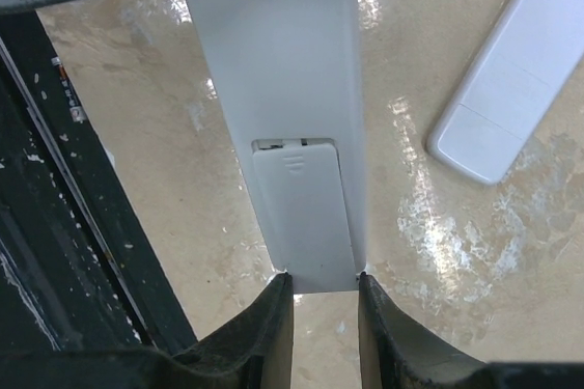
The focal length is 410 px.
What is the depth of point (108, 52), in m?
0.259
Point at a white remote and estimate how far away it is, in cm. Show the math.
Pixel: (554, 17)
Endpoints: (485, 42), (559, 90)
Apparent size = sqrt((559 - 485)^2 + (90 - 42)^2) = 88 px
Actual size: about 5.3 cm
Depth = focal length * actual size / apparent size = 410 * 5.3 / 88 = 24.7 cm
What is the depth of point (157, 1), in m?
0.251
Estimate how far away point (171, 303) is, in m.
0.310
